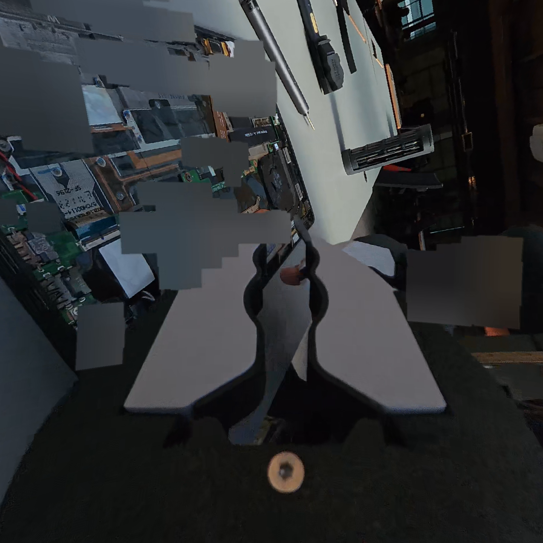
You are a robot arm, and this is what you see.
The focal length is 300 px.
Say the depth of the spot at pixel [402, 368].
approximately 2.7 in
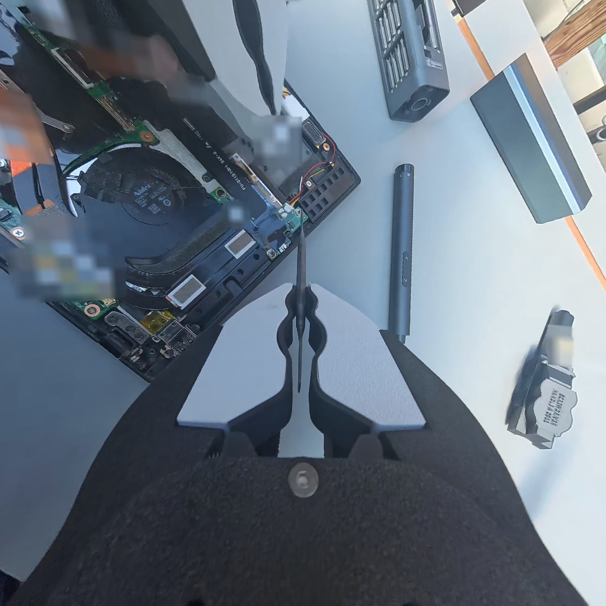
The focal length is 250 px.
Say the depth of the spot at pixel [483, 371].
approximately 10.4 in
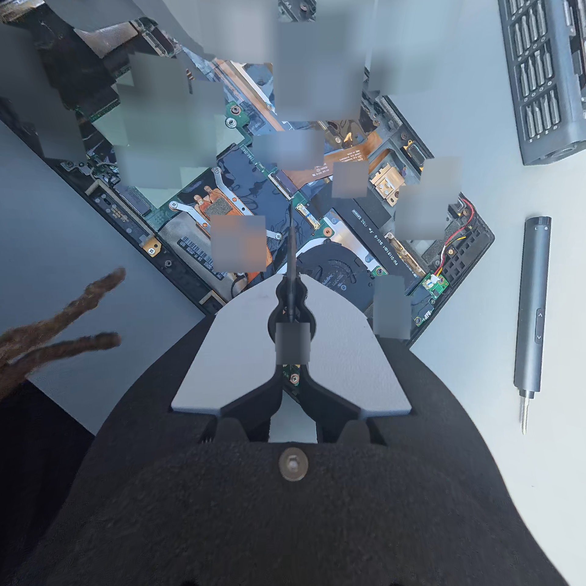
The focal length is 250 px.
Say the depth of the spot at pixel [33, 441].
approximately 5.9 in
